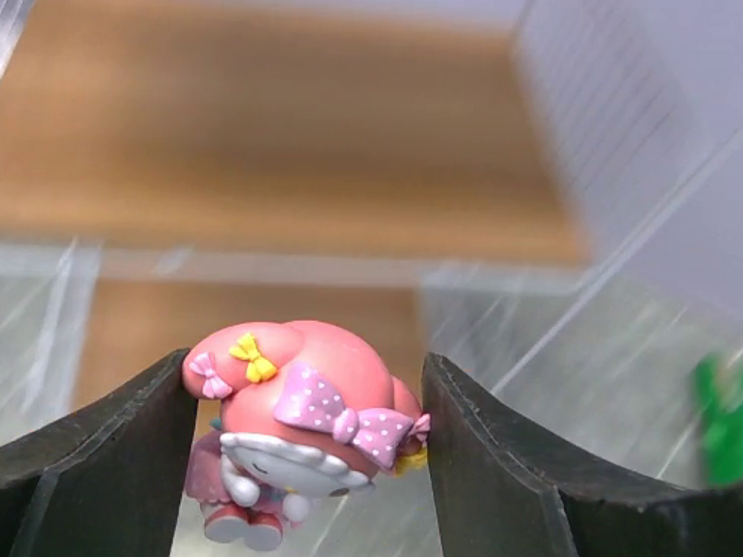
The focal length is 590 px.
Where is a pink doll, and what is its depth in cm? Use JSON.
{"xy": [319, 417], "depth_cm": 12.0}
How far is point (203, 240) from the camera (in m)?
0.257
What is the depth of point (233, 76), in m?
0.321
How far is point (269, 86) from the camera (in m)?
0.320
